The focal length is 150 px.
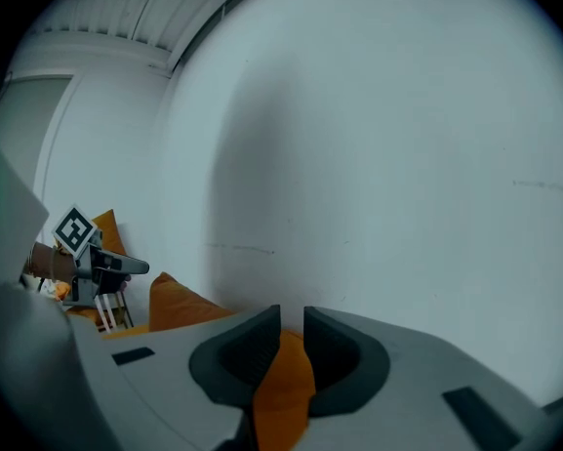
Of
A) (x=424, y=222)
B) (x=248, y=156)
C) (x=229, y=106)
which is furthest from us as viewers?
(x=229, y=106)

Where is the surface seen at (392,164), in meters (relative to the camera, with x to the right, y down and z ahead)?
(0.115, -0.065, 0.127)

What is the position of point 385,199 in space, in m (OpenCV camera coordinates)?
(0.108, -0.028, 0.134)

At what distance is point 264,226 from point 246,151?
0.471 ft

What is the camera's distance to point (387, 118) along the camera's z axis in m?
0.122

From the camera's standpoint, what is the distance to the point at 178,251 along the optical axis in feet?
1.793

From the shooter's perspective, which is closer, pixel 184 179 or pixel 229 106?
pixel 229 106

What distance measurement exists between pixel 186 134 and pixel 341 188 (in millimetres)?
610

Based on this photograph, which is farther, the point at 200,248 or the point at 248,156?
the point at 200,248

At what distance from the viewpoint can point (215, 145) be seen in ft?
1.065

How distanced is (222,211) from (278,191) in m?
0.152

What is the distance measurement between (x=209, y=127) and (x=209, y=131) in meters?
0.015

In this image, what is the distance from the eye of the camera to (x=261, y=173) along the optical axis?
0.233m

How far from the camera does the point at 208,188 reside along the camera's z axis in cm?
34.6

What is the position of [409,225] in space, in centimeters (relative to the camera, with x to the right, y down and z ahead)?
(12.9, -0.1, 12.1)

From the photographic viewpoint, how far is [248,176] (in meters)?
0.253

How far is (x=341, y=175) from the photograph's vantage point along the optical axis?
0.161 m

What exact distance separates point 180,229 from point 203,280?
23.6cm

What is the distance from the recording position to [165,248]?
706 mm

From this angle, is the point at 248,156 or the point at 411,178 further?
the point at 248,156

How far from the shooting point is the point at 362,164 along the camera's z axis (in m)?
0.145

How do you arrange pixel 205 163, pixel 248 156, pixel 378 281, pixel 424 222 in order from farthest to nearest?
pixel 205 163 > pixel 248 156 > pixel 378 281 > pixel 424 222

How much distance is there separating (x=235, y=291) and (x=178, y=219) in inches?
16.15
